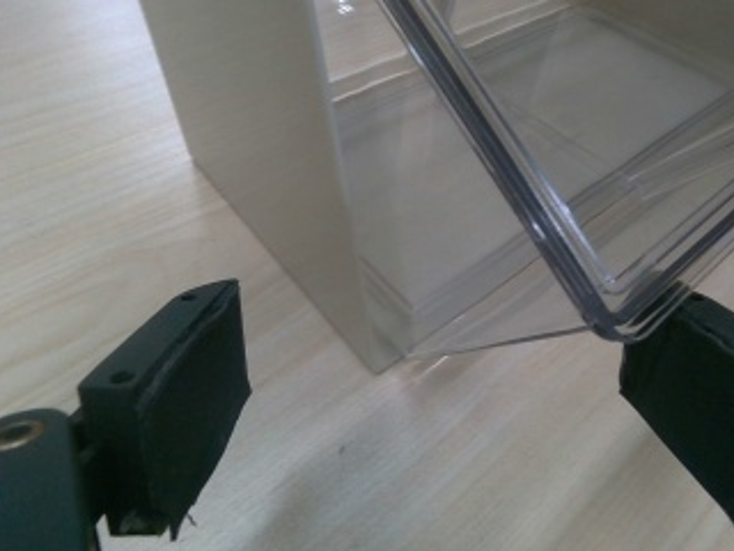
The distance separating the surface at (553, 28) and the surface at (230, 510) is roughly 0.294m.
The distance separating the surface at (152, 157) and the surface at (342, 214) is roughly 0.131m.
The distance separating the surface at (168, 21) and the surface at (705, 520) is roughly 0.206m.
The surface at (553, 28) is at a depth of 0.284m.
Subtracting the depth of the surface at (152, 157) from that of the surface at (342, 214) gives -0.094m.
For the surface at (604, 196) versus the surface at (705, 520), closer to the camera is the surface at (705, 520).
